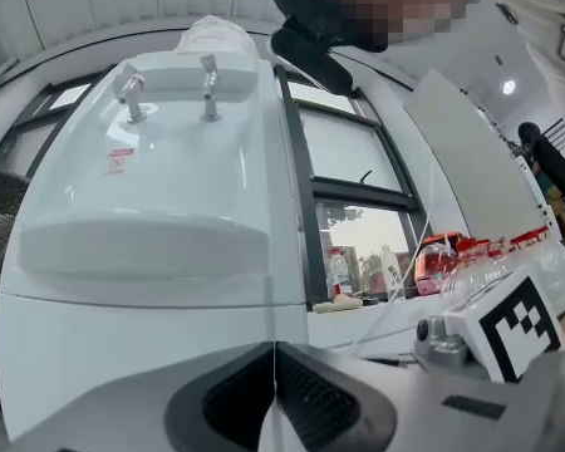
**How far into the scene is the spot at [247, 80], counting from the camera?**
It's about 0.265 m away.

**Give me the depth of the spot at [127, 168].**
About 0.172 m from the camera.

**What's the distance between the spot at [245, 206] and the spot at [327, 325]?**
Roughly 0.403 m in a straight line.

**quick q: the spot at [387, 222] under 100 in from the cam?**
Yes.

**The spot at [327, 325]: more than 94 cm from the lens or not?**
No.

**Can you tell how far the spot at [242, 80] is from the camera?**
0.264 m, roughly.

